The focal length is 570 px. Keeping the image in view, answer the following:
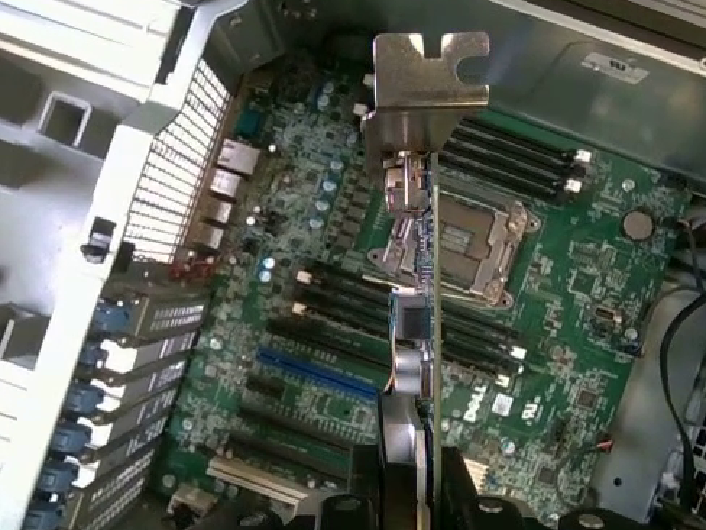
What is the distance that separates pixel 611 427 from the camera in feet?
1.251

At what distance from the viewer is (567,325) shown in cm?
38.1

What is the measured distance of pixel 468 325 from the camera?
381 millimetres

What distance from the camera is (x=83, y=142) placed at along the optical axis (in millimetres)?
382

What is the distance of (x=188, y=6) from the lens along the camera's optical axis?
260 mm

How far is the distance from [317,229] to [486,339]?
0.442 ft

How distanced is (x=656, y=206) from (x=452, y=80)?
0.994 feet

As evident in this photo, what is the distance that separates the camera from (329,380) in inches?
14.88

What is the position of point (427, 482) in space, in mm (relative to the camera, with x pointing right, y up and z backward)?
(18, -54, -138)

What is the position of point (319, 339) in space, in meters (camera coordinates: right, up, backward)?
(-0.022, -0.049, -0.377)

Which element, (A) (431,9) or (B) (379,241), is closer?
(A) (431,9)

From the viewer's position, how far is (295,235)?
1.273 ft

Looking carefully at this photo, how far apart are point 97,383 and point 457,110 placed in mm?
227

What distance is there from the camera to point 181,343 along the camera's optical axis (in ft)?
1.180

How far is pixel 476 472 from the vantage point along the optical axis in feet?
1.235

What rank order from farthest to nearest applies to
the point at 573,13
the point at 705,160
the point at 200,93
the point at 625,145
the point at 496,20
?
1. the point at 625,145
2. the point at 705,160
3. the point at 200,93
4. the point at 496,20
5. the point at 573,13

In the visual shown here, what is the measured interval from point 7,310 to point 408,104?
14.51 inches

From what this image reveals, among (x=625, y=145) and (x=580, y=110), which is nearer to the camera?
(x=580, y=110)

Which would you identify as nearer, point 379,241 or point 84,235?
point 84,235

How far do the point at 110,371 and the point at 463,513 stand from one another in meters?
0.221

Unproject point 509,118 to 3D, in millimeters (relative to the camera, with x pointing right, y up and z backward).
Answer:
(105, 98, -383)

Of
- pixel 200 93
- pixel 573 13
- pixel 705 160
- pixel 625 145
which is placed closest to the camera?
pixel 573 13

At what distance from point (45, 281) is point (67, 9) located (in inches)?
7.77
